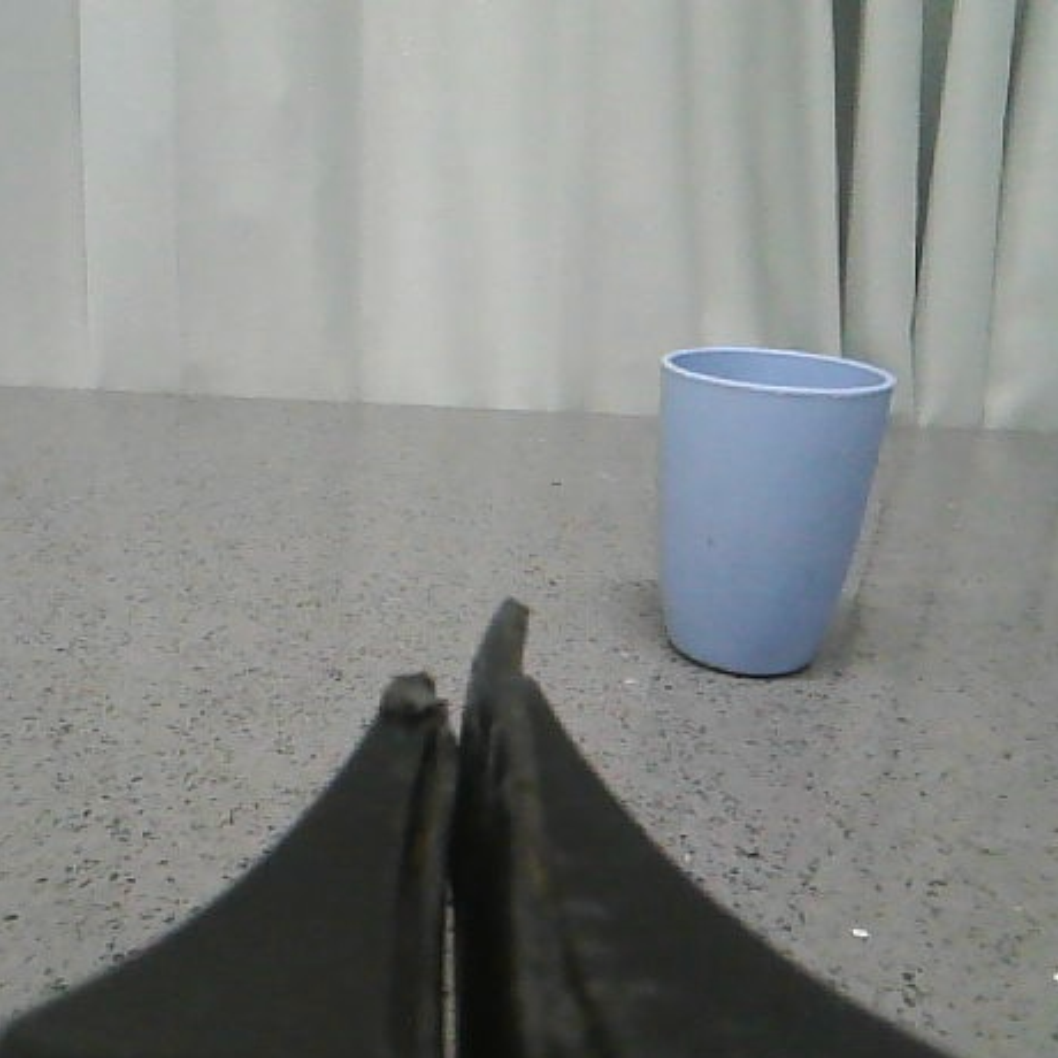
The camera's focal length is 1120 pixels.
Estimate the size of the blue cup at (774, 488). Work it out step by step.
Real size ≈ 12.2 cm
Opposite edges: (769, 675), (778, 351)
Apparent size = sqrt((778 - 769)^2 + (675 - 351)^2) = 324 px
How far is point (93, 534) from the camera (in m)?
0.510
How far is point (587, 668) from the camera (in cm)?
40.1
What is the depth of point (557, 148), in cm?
74.6
